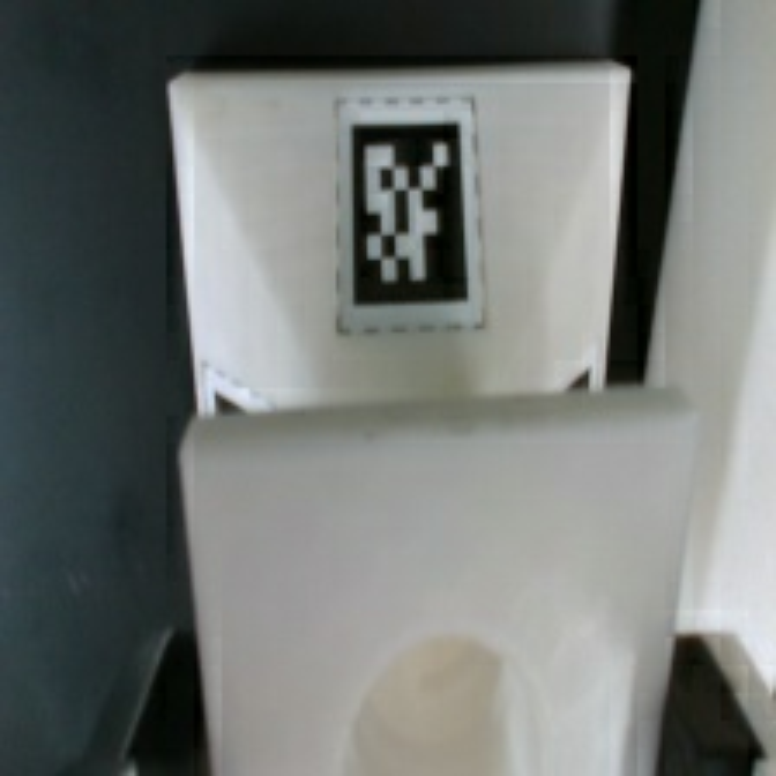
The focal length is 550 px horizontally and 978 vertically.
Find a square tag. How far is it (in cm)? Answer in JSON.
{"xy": [410, 247], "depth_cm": 10.6}
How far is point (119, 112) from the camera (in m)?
0.107
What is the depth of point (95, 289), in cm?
11.4
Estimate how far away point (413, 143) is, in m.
0.106
